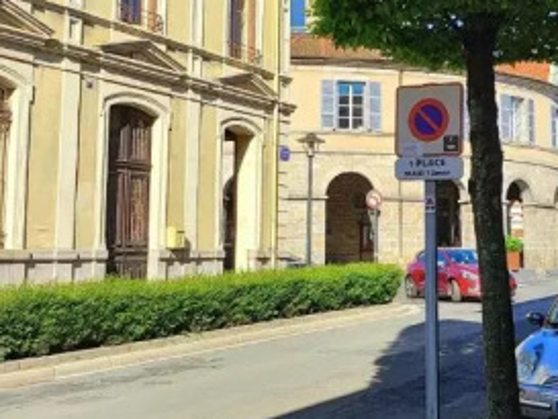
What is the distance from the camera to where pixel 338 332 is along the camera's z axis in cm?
1746

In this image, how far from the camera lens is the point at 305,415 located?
9.31 meters

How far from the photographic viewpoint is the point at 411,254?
37.3 metres

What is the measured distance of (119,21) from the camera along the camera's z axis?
18.6 metres

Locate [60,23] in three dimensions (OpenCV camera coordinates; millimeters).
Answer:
(-4246, -3656, 17225)

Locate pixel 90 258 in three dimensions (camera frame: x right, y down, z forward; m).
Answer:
(-3.72, 0.96, 17.91)

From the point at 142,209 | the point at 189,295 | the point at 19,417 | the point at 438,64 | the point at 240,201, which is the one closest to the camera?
the point at 438,64

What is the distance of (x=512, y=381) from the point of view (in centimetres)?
579

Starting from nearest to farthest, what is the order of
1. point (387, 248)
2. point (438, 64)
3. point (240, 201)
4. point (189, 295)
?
point (438, 64)
point (189, 295)
point (240, 201)
point (387, 248)

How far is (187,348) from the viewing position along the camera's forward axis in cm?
1489

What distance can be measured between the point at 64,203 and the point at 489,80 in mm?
12527

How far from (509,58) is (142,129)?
13.7m

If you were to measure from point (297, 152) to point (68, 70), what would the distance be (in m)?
20.2

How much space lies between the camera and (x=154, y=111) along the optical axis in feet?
64.3

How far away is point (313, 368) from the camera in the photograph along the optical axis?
41.0 feet

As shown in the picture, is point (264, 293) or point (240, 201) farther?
point (240, 201)

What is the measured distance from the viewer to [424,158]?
633 cm

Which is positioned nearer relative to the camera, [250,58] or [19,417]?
[19,417]

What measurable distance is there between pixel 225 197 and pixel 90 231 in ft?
26.2

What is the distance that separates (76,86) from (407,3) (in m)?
12.7

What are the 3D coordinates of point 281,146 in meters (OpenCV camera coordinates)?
(0.08, -1.79, 24.28)

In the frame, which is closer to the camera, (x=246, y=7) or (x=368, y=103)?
(x=246, y=7)

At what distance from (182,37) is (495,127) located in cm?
1520
